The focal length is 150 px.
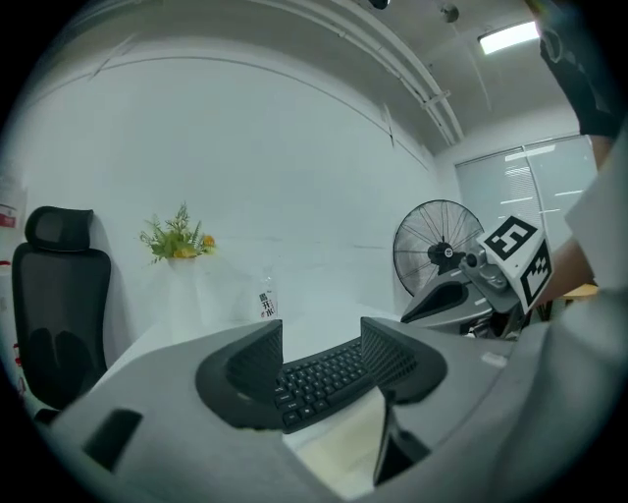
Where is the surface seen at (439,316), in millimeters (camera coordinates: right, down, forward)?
(139, 76, 133)

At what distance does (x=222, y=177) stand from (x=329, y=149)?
1.864 feet

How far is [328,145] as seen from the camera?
2.368 ft

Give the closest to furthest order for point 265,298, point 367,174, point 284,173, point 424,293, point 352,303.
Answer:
1. point 424,293
2. point 265,298
3. point 284,173
4. point 352,303
5. point 367,174

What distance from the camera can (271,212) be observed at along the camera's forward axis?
1.861 ft

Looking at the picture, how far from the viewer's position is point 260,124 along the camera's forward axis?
53.4cm

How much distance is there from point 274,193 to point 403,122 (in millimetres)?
2035

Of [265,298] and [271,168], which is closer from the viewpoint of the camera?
[265,298]

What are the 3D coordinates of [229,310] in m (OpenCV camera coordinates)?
(-0.322, 0.222, 0.474)

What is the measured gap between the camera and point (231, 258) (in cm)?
48.8

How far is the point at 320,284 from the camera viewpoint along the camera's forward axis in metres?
0.672

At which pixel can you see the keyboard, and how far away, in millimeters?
[314, 378], 221 millimeters

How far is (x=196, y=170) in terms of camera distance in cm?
41.8

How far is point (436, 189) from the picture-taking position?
1.654 meters

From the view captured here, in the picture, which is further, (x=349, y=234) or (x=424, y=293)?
(x=349, y=234)

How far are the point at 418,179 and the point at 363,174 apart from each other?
0.968 meters

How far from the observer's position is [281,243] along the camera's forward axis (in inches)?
23.05

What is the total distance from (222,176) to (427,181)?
6.753 feet
